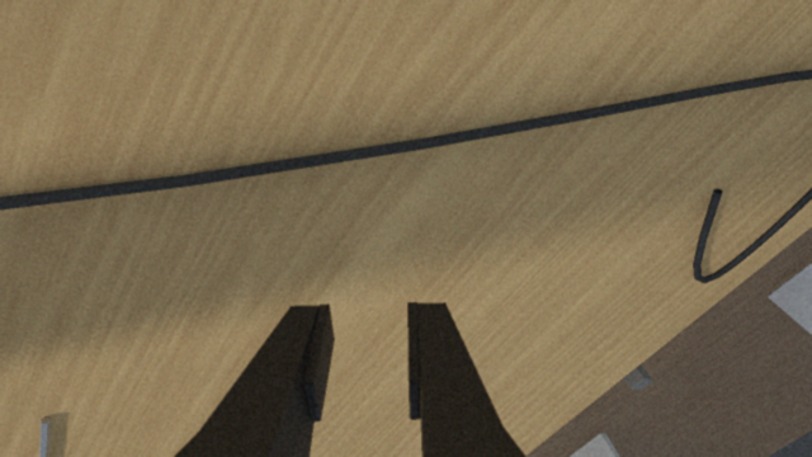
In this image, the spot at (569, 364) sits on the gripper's right.
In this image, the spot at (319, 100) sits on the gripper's left.
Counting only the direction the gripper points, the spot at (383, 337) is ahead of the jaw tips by 6 cm.
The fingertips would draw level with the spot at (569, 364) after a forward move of 10 cm.
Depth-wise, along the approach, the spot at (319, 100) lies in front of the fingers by 4 cm.
